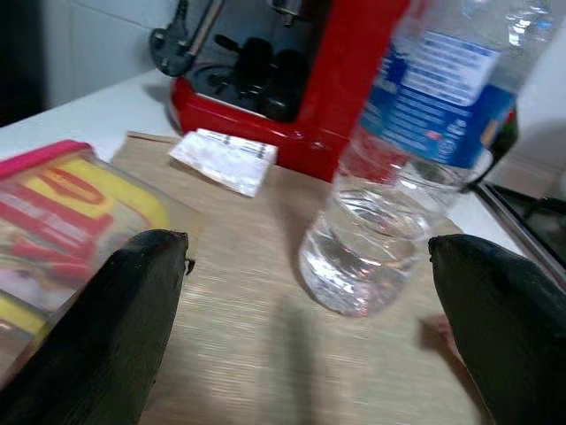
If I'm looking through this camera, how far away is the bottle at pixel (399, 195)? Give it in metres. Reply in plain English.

The z-distance from the camera to the bottle at pixel (399, 195) is 0.169 metres.

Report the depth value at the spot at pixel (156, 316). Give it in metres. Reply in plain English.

The range from the camera to the spot at pixel (156, 316) is 0.079 metres.

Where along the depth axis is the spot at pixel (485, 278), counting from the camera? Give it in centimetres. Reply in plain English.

The range from the camera to the spot at pixel (485, 278) is 7.6 centimetres.

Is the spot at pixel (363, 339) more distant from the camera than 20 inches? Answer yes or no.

no

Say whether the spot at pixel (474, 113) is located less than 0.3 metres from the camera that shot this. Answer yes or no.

yes

